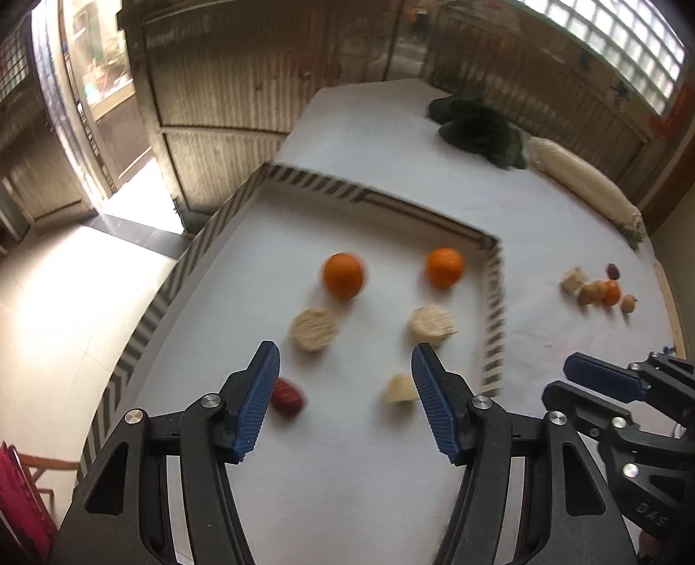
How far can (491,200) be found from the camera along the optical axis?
0.976 ft

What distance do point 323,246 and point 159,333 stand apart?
0.473 ft

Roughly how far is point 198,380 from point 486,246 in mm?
252

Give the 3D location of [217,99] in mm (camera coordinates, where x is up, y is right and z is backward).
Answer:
(523, -369, -599)

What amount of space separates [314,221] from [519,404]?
0.233 meters

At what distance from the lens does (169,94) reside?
22.94 inches

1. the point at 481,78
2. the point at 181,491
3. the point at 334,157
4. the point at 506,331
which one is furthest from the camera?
the point at 481,78

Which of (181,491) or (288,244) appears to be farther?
(288,244)

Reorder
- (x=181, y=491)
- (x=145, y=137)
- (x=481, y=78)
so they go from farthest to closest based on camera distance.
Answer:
(x=145, y=137) > (x=481, y=78) > (x=181, y=491)

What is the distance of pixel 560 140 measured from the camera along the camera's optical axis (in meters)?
0.455

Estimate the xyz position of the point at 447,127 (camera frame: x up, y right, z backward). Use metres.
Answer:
(0.245, 0.159, -0.370)

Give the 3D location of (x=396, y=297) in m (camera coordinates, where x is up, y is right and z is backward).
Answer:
(-0.012, 0.037, -0.210)

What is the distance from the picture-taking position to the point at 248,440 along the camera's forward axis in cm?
7.2

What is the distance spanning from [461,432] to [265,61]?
756 mm

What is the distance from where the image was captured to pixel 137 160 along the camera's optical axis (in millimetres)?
1338

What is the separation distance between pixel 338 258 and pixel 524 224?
25.2 centimetres

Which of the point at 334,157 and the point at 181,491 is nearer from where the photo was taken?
the point at 181,491

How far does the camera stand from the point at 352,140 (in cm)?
32.5

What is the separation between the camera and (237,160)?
0.789 meters

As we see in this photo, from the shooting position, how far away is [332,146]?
31.2 centimetres

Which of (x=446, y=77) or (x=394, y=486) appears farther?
(x=446, y=77)

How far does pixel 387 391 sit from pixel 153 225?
148.6 cm

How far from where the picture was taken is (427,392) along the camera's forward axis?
95 mm
